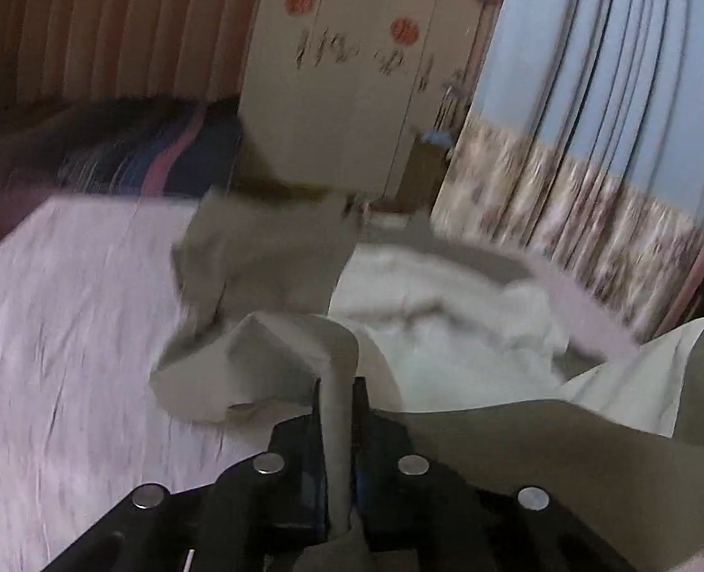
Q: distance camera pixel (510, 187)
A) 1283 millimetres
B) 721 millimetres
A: B)
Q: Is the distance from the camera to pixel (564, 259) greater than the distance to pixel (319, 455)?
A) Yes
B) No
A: A)
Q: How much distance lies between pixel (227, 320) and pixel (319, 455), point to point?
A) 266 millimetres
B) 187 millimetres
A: A)
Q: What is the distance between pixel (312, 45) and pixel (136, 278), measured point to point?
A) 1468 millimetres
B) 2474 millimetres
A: B)
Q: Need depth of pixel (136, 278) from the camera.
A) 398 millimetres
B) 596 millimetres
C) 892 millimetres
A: A)
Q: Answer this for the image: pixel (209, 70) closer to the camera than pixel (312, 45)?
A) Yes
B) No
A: B)
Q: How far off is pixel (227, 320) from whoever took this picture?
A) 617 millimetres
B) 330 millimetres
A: B)
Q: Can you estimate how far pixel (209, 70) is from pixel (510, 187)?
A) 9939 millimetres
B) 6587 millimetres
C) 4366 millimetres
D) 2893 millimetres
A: D)
